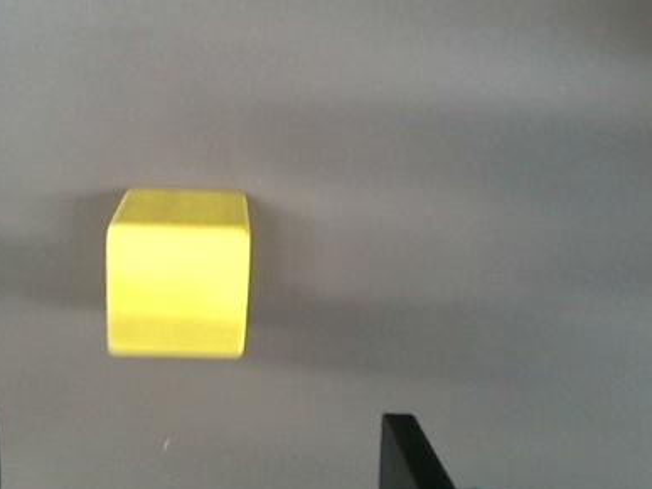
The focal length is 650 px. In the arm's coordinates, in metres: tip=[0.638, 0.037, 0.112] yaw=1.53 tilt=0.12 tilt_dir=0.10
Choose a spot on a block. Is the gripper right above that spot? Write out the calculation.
Block: pixel (179, 274)
Where the gripper would land: (202, 313)
Error right in the image ≈ -0.008 m
Error up in the image ≈ 0.016 m
Image right, in the arm's axes = (cos(yaw), sin(yaw)) = (cos(1.53), sin(1.53)) = (0.041, 0.999)
Image up, in the arm's axes = (-sin(yaw), cos(yaw)) = (-0.999, 0.041)
Move = error right · image right + error up · image up = -0.008 · (0.041, 0.999) + 0.016 · (-0.999, 0.041) = (-0.016, -0.007) m
New position = tip + move = (0.638, 0.037) + (-0.016, -0.007) = (0.622, 0.030) m
Distance to move = √((-0.016)² + (-0.007)²) = 0.017 m
Lined up (within 0.02 m)? 0.017 < 0.02, so yes
